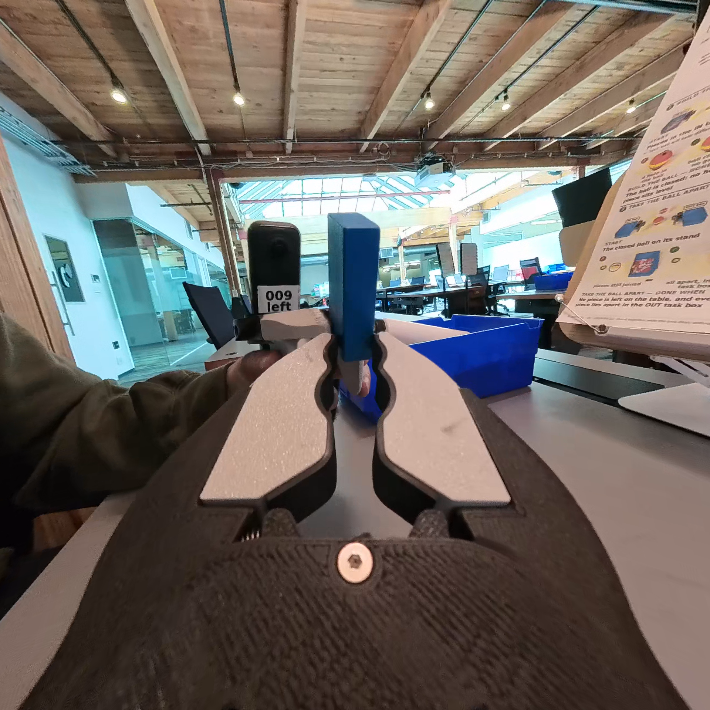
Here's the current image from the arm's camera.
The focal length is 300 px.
<question>In the actual world, pixel column 65, row 522 is how far from the stand seen at column 651, row 341, in cm? Digits only.</question>
<answer>108.9</answer>
<question>In the actual world, pixel column 534, row 476 is how far from pixel column 47, row 1, in cm? Digits only.</question>
<answer>449.8</answer>
<question>In the actual world, pixel column 475, row 491 is how far from pixel column 480, row 371, in cm? Digits only.</question>
<answer>38.7</answer>
<question>In the actual world, pixel column 21, row 526 is how far from pixel column 250, row 2, in cm? Digits only.</question>
<answer>402.7</answer>
<question>Which lies at a shorter distance from the camera: pixel column 480, row 371 or the stand seen at column 651, row 341?</question>
<answer>stand seen at column 651, row 341</answer>
<question>Work out how far pixel column 47, row 1 is from the camera's viewpoint. I need it in cm. Digits only.</question>
<answer>241.0</answer>
